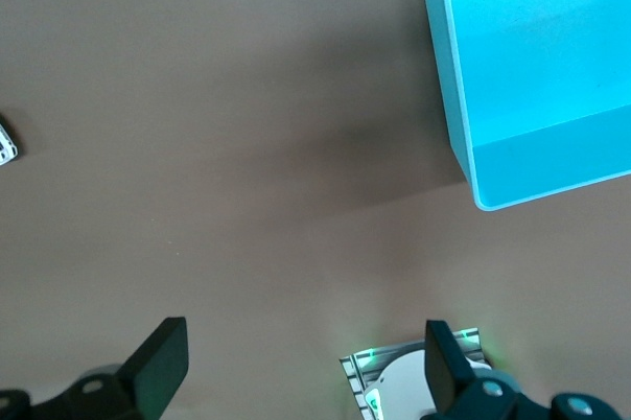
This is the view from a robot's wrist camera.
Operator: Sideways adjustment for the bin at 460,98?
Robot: Right by 10.3 centimetres.
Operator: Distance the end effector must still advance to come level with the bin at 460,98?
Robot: 14.4 centimetres.
